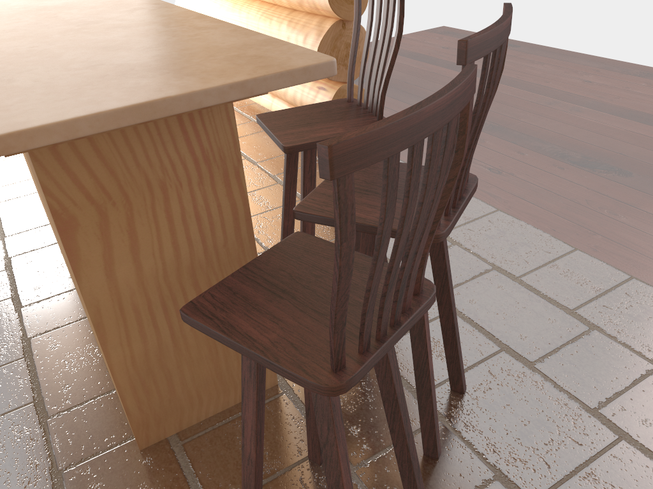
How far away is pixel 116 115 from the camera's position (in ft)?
3.60

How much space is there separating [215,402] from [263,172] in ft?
6.85

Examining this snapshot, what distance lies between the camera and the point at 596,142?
3869 millimetres

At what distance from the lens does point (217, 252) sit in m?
1.77

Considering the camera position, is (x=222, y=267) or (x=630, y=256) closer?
(x=222, y=267)

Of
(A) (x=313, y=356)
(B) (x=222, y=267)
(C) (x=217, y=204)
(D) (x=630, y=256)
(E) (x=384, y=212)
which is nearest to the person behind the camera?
(E) (x=384, y=212)

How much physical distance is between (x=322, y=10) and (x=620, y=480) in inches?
122

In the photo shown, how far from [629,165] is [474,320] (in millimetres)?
1899

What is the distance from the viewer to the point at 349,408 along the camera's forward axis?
2.04 metres

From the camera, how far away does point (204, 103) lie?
1179mm

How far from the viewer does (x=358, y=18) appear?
217 centimetres

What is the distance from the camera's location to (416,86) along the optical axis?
524cm

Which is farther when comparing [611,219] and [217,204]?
[611,219]

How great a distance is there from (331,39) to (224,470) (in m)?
2.78

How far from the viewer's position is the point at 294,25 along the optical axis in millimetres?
3920

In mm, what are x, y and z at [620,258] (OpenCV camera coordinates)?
(1403, 69, 2702)

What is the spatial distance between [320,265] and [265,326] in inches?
9.2

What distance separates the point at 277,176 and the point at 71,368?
1887 millimetres

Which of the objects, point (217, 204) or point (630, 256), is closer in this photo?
point (217, 204)

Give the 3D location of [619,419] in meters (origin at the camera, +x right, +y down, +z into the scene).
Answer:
(0.99, 0.59, 1.92)

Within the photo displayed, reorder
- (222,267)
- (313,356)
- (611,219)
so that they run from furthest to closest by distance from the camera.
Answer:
(611,219), (222,267), (313,356)

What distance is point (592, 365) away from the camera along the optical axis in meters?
2.13

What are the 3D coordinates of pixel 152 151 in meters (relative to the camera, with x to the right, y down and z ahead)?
(-0.47, -0.25, 1.52)
